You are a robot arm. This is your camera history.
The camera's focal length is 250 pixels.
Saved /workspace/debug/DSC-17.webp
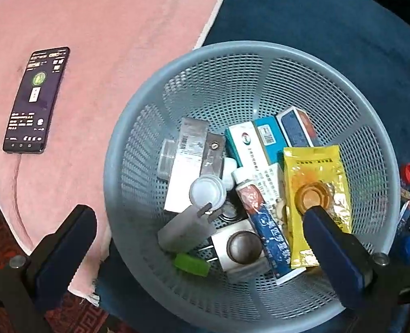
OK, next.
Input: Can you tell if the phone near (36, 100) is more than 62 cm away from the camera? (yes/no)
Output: no
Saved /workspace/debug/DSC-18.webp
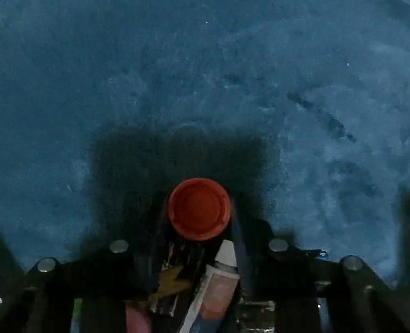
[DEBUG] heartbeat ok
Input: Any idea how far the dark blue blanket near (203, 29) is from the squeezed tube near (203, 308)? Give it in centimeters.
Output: Taking depth into account, the dark blue blanket near (203, 29) and the squeezed tube near (203, 308) are 15.7 cm apart.
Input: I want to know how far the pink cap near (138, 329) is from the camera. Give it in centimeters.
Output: The camera is separated from the pink cap near (138, 329) by 10.4 cm.
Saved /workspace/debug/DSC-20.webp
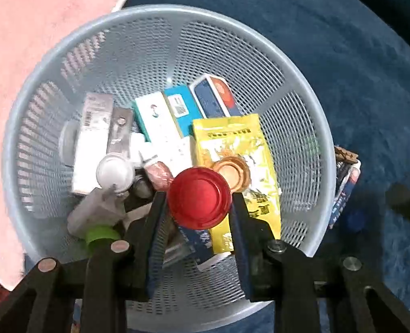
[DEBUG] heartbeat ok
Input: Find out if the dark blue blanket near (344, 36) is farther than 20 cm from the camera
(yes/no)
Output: yes
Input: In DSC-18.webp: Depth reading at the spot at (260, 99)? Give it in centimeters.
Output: The scene depth at the spot at (260, 99) is 13.3 cm.
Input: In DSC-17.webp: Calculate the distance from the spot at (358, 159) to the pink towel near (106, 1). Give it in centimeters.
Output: The real-world distance between the spot at (358, 159) and the pink towel near (106, 1) is approximately 42.8 cm.
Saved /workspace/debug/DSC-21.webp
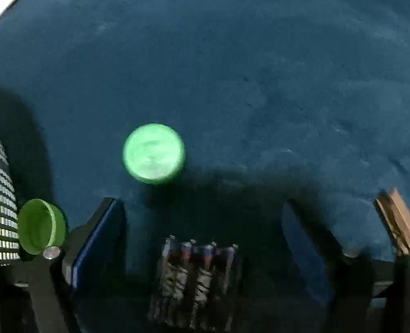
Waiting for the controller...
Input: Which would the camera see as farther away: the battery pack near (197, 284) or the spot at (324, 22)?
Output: Out of the battery pack near (197, 284) and the spot at (324, 22), the one further from the camera is the spot at (324, 22).
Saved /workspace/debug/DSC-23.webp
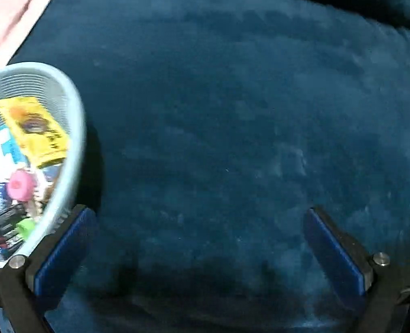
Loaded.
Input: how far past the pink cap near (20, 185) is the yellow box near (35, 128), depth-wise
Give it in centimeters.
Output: The depth gap between the pink cap near (20, 185) and the farther yellow box near (35, 128) is 3.1 cm.
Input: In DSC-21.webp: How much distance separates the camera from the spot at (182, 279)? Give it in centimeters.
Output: Measured from the camera, the spot at (182, 279) is 10.5 cm away.
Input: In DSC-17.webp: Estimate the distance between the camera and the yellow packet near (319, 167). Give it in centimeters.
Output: The yellow packet near (319, 167) is at a depth of 20.9 cm.
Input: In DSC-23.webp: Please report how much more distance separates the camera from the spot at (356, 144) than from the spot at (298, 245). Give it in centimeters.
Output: The depth of the spot at (356, 144) minus the depth of the spot at (298, 245) comes out to 5.9 cm.
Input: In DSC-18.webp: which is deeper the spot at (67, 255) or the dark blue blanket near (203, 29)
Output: Of the pair the spot at (67, 255) and the dark blue blanket near (203, 29), the one farther out is the dark blue blanket near (203, 29).
